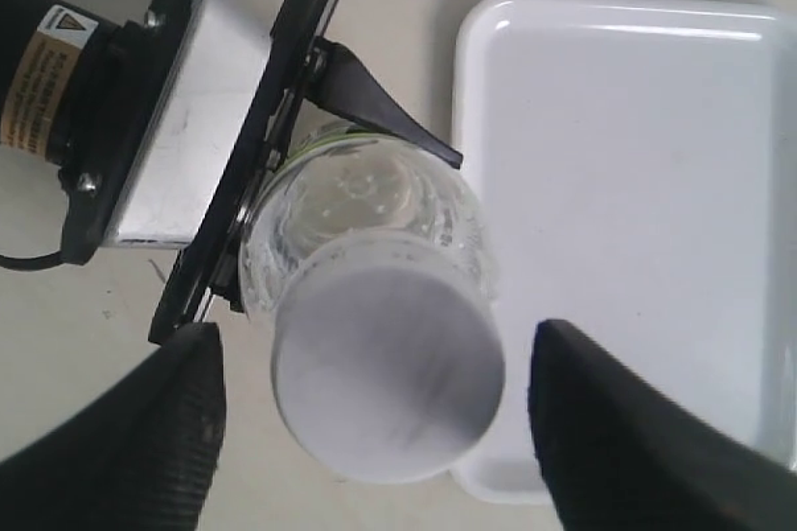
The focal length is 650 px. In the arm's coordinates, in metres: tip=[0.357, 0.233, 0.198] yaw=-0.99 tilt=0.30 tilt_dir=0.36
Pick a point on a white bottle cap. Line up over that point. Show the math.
White bottle cap: pixel (387, 383)
Spot straight below the gripper: (380, 371)
Gap right in the picture ≈ -0.001 m
Gap up in the picture ≈ 0.003 m
Picture right, in the arm's axes = (cos(yaw), sin(yaw)) = (cos(-0.99), sin(-0.99)) = (0.549, -0.836)
Picture up, in the arm's axes = (-sin(yaw), cos(yaw)) = (0.836, 0.549)
Move = gap right × picture right + gap up × picture up = -0.001 × (0.549, -0.836) + 0.003 × (0.836, 0.549) = (0.002, 0.002) m
Goal = tip + move = (0.357, 0.233) + (0.002, 0.002) = (0.359, 0.235) m
Distance to move = √(0.002² + 0.002²) = 0.003 m
Lined up before moving (within 0.02 m)? 0.003 < 0.02, so yes
